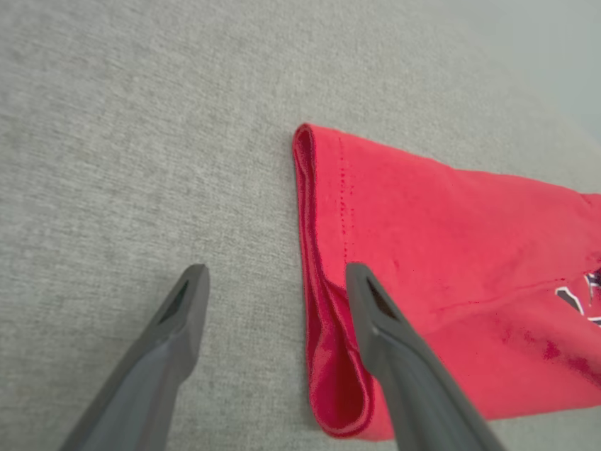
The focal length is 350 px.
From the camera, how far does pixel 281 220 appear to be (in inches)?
5.38

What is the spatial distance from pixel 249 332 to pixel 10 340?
6.7 centimetres

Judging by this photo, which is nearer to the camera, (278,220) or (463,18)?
(278,220)

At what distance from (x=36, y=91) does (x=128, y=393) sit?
97mm

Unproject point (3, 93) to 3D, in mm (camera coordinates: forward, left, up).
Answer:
(98, 87, 39)

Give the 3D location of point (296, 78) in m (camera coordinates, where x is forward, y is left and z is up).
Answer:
(0.169, 0.002, 0.069)

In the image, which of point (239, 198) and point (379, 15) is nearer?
point (239, 198)

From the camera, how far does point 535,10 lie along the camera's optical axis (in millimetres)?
718

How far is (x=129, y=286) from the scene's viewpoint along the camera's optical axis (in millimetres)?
101

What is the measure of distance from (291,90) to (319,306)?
0.327 ft

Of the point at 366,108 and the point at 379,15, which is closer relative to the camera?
the point at 366,108

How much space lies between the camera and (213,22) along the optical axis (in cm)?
15.3

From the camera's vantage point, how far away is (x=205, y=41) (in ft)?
0.481

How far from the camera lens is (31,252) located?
90 millimetres

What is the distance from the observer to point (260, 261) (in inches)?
4.99

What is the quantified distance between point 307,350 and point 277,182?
67mm

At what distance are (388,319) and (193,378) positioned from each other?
64 mm

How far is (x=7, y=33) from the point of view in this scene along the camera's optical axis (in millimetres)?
104

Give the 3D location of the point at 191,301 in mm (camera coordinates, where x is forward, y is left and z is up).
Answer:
(86, 28, -19)

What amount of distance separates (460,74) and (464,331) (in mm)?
205

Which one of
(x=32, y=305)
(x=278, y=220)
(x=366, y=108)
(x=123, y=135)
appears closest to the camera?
(x=32, y=305)

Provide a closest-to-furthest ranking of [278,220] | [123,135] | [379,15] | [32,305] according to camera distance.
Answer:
[32,305] < [123,135] < [278,220] < [379,15]

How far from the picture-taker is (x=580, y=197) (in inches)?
12.00
